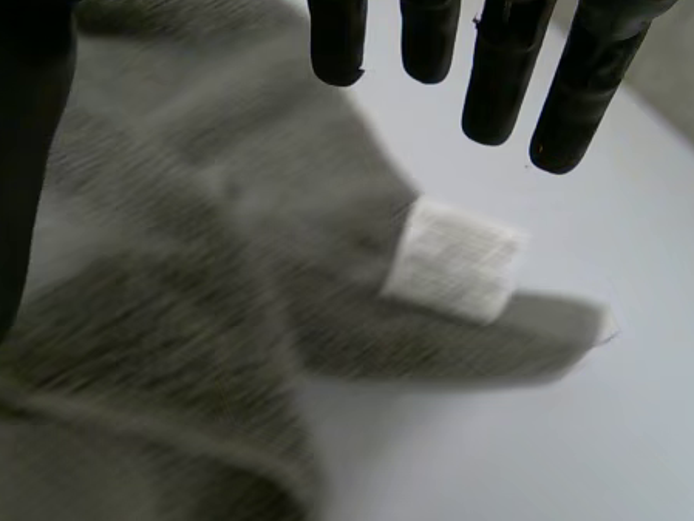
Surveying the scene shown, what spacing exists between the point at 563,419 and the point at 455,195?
0.188 meters

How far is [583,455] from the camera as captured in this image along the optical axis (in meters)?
0.364

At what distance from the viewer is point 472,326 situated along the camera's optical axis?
398 mm

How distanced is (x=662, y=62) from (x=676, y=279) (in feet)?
0.819

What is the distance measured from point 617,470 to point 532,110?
329mm

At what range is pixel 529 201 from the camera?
0.495 metres

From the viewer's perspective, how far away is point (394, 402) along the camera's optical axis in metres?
0.359

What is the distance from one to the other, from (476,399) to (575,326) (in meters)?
0.099

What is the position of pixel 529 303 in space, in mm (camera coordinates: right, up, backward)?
(123, -30, -420)

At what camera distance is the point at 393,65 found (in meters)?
0.558

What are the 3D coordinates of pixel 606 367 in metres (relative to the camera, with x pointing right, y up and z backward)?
(0.172, -0.071, -0.411)

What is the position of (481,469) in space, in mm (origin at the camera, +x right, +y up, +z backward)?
(76, -118, -341)

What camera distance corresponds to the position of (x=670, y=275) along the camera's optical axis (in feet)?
1.593

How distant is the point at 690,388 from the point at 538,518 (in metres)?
0.166

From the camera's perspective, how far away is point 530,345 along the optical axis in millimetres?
403

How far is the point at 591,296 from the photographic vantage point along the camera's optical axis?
0.449 meters

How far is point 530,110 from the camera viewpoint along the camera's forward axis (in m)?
0.566
